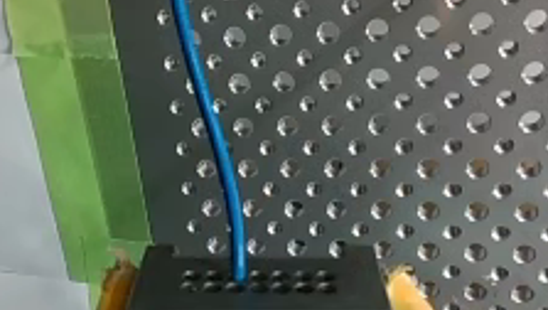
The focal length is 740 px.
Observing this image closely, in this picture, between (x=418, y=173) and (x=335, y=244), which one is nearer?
(x=418, y=173)

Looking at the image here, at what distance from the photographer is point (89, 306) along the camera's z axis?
0.39 metres

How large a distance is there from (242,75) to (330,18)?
0.150 ft

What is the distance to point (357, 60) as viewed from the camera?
0.31 meters

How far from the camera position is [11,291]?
0.40 meters

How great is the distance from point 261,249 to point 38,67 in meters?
0.14

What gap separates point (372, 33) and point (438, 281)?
11.8 centimetres

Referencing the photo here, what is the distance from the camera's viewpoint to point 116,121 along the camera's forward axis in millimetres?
344

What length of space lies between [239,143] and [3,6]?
0.404ft

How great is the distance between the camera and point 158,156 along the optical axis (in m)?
0.35

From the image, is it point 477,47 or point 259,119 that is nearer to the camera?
point 477,47

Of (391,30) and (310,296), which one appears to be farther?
(391,30)

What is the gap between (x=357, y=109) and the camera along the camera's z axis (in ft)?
1.04

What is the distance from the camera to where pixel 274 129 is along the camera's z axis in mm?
329

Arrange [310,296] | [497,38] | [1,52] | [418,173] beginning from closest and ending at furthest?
[310,296], [497,38], [418,173], [1,52]

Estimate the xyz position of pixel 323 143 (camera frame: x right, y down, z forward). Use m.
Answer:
(0.022, -0.005, 0.327)

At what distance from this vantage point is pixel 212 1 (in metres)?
0.31

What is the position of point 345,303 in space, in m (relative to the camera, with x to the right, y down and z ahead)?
(0.011, 0.023, 0.113)

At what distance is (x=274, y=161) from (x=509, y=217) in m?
0.10

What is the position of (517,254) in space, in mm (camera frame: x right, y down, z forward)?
(107, 44, 329)

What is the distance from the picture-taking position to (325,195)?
13.20 inches

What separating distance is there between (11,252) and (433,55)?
239 mm

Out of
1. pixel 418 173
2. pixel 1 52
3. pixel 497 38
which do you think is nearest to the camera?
pixel 497 38
